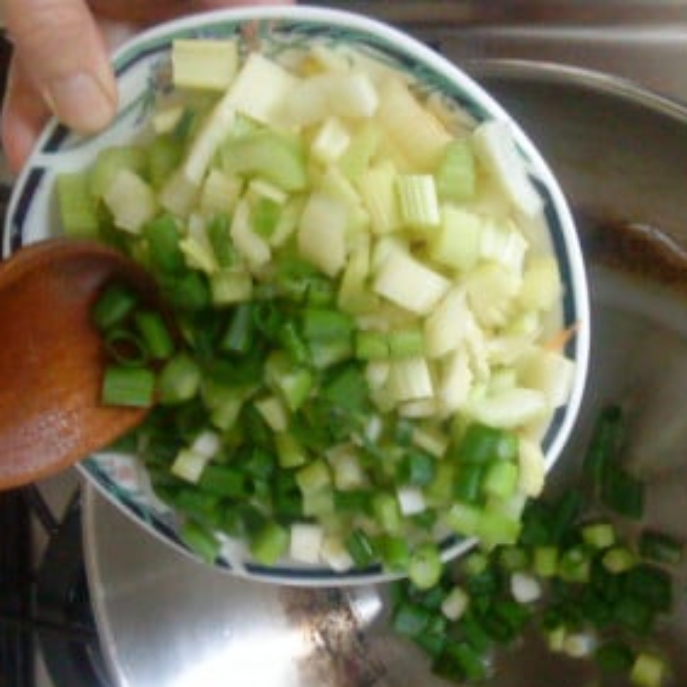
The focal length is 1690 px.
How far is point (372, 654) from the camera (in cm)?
66.4
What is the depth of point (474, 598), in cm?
64.5
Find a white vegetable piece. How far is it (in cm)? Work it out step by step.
Pixel: (506, 166)
Opposite edges: (481, 125), (535, 214)
Size in pixels = sqrt((535 - 481)**2 + (214 - 125)**2) = 104 px
Physical size ~ 3.1 cm
Depth = focal length * physical size / size in pixels = 1690 * 3.1 / 104 = 50.4 cm
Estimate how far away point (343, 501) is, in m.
0.54
